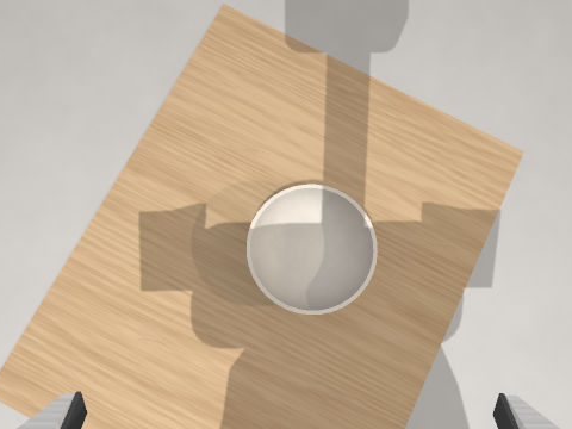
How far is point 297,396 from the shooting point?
1.265 ft

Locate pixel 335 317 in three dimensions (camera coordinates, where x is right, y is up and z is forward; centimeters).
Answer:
(3.7, -7.8, 39.8)

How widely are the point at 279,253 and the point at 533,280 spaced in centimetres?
20.1

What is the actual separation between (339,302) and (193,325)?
110 millimetres

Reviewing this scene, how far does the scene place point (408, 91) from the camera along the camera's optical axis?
1.441ft

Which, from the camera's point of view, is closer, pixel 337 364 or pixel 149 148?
pixel 337 364

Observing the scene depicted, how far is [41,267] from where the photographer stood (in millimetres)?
397

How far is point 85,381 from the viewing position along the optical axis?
1.250 feet

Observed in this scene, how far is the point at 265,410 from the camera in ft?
1.25

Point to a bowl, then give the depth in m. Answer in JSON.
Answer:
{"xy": [311, 249], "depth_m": 0.404}

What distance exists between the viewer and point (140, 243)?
40.3cm

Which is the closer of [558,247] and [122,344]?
[122,344]

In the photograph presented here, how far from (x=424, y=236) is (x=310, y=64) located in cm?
17.0

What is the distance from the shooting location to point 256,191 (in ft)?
1.36

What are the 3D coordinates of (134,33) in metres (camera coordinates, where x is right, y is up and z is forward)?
(-0.126, 0.150, 0.438)

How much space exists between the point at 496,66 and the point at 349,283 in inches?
8.98

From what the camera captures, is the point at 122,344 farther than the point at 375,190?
No

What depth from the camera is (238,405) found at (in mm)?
382
